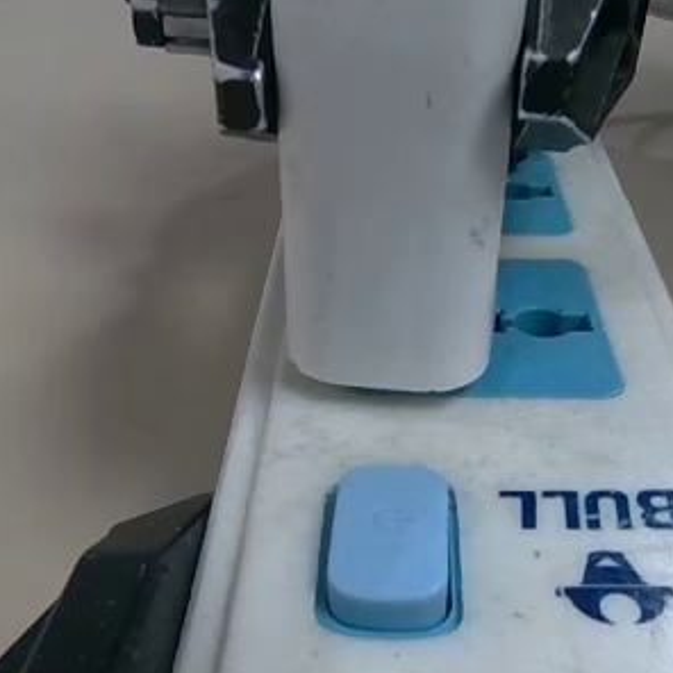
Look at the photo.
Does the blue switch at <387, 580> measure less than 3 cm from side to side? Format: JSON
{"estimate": true}

